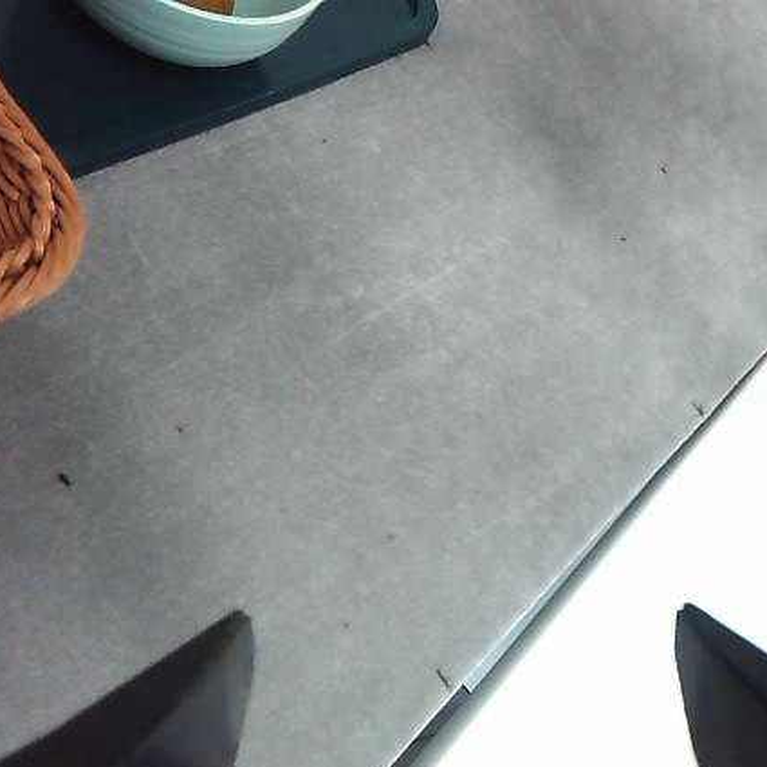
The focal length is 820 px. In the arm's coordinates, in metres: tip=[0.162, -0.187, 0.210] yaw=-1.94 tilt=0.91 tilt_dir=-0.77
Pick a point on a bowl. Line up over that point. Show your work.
Bowl: pixel (199, 33)
Where the gripper would land: (214, 750)
Offset right in the image ≈ -0.051 m
Offset up in the image ≈ 0.245 m
Image right, in the arm's axes = (cos(yaw), sin(yaw)) = (cos(-1.94), sin(-1.94)) = (-0.361, -0.933)
Image up, in the arm's axes = (-sin(yaw), cos(yaw)) = (0.933, -0.361)
Move = offset right × image right + offset up × image up = -0.051 × (-0.361, -0.933) + 0.245 × (0.933, -0.361) = (0.247, -0.041) m
Goal = tip + move = (0.162, -0.187) + (0.247, -0.041) = (0.409, -0.228) m
Length of the move = √(0.247² + (-0.041)²) = 0.250 m
Lined up already (within 0.02 m)? 0.250 ≥ 0.02, so no
